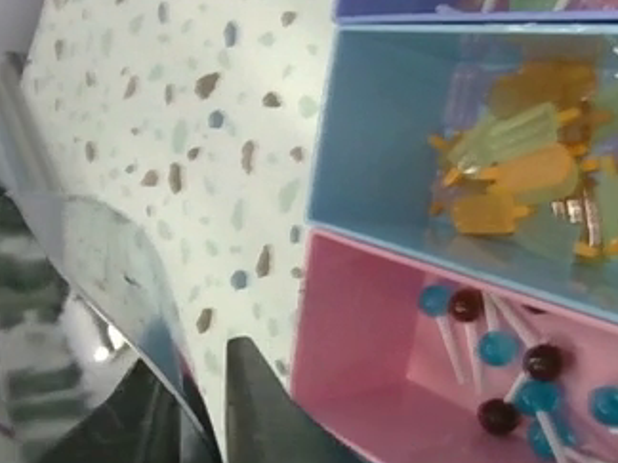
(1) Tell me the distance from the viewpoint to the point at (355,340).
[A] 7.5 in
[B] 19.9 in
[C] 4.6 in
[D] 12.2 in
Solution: [D]
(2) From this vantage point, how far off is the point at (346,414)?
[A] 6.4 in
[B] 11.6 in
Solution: [B]
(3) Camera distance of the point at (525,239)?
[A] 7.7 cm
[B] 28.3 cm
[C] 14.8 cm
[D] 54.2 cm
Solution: [B]
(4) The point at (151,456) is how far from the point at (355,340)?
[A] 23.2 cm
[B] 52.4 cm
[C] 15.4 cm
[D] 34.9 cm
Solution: [A]
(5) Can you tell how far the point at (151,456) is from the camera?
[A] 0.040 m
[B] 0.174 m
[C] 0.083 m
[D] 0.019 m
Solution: [C]
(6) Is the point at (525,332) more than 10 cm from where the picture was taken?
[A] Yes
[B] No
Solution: [A]
